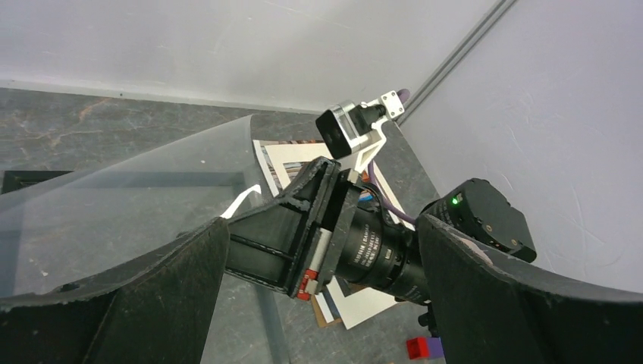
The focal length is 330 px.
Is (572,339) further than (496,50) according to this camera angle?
No

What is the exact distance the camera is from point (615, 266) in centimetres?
66.2

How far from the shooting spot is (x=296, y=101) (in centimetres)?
84.1

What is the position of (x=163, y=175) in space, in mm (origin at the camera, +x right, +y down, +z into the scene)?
(-281, -13, 562)

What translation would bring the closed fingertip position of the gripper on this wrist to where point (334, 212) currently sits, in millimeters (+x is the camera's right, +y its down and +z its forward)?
(8, 2, 84)

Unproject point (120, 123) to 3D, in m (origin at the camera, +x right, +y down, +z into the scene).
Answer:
(-0.368, -0.107, 0.578)

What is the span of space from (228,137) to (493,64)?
684 millimetres

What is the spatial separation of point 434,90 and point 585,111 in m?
0.388

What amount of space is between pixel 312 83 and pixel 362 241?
2.105 feet

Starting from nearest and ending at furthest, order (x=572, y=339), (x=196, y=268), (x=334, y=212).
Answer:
(x=572, y=339) → (x=196, y=268) → (x=334, y=212)

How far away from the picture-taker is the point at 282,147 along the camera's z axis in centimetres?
73.8

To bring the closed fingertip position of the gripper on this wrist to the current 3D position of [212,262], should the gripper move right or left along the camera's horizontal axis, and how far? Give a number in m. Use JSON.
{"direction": "left", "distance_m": 0.042}

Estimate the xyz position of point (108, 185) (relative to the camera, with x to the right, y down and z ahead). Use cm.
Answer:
(-34.2, 0.4, 50.8)

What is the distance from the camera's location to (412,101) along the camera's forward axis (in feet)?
3.368

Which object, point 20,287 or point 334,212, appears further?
point 20,287

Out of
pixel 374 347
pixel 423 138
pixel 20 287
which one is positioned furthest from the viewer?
pixel 423 138

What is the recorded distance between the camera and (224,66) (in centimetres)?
67.5

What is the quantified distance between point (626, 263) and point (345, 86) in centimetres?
72.2

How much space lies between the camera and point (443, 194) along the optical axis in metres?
0.962

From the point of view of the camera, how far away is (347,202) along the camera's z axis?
0.228m

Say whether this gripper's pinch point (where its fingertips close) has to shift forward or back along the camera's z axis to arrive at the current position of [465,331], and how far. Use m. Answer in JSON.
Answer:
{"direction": "back", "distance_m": 0.051}

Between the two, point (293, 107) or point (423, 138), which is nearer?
point (293, 107)

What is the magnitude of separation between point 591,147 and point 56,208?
38.15 inches

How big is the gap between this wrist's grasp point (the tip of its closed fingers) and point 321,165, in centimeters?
9.5

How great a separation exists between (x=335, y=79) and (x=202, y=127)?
1.161ft

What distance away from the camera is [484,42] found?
851mm

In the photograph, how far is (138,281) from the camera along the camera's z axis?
7.9cm
